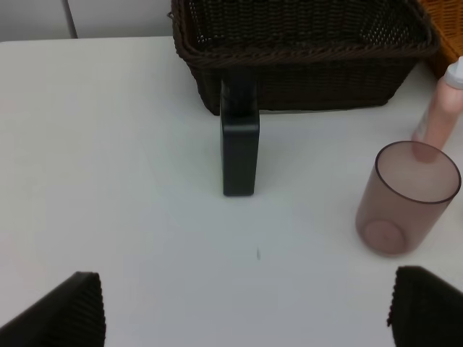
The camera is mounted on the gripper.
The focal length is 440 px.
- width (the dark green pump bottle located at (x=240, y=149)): 0.034 m.
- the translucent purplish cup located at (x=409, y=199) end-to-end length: 0.110 m.
